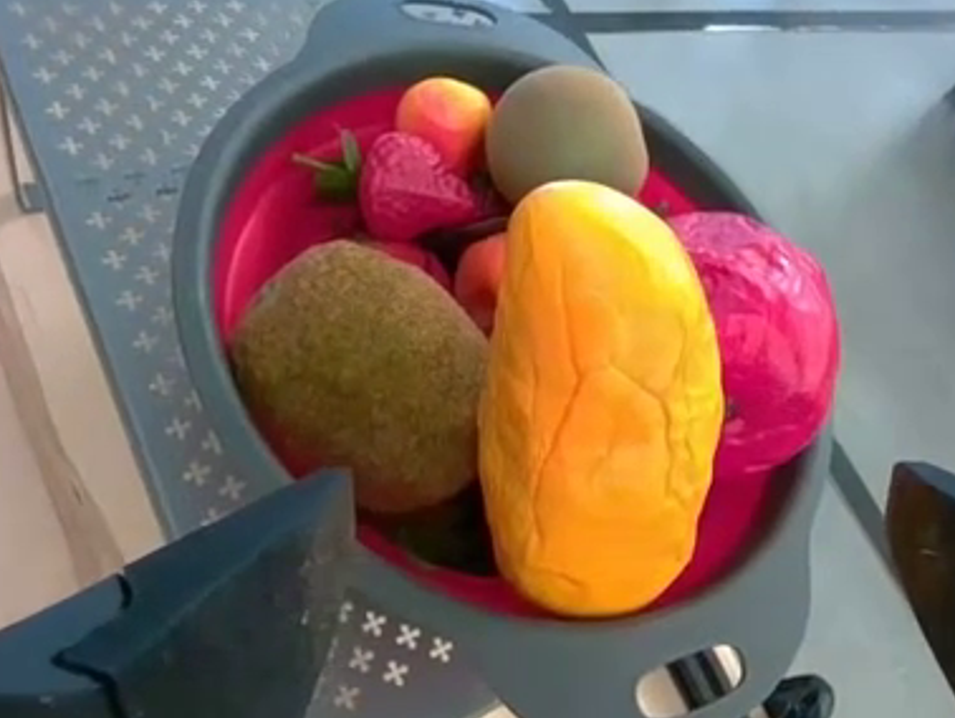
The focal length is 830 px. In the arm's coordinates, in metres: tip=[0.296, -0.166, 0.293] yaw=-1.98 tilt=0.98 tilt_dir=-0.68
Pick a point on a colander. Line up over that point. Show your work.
Colander: at (306, 107)
Where the gripper would land: (458, 659)
Gap right in the picture ≈ -0.058 m
Gap up in the picture ≈ 0.151 m
Picture right, in the arm's axes = (cos(yaw), sin(yaw)) = (cos(-1.98), sin(-1.98)) = (-0.398, -0.917)
Picture up, in the arm's axes = (-sin(yaw), cos(yaw)) = (0.917, -0.398)
Move = gap right · picture right + gap up · picture up = -0.058 · (-0.398, -0.917) + 0.151 · (0.917, -0.398) = (0.162, -0.007) m
Goal = tip + move = (0.296, -0.166) + (0.162, -0.007) = (0.458, -0.173) m
Length of the move = √(0.162² + (-0.007)²) = 0.162 m
Lined up already (within 0.02 m)? 0.162 ≥ 0.02, so no
